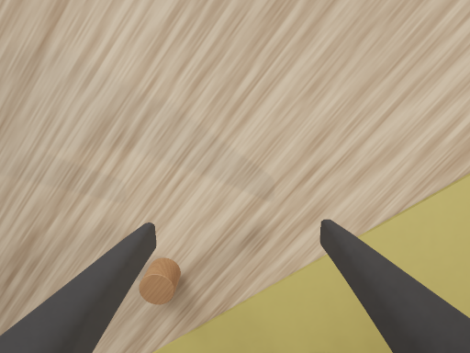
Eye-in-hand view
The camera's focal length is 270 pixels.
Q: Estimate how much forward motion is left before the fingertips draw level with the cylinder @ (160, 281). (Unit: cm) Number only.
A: 2.3
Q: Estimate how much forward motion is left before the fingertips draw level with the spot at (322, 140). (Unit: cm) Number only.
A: 4.0
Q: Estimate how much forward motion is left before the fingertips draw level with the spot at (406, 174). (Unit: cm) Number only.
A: 3.9
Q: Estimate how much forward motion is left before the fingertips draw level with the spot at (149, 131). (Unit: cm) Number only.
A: 4.2
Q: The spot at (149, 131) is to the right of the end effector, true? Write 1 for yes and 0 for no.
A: 0
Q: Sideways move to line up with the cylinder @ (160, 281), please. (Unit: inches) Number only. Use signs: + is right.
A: -2.1
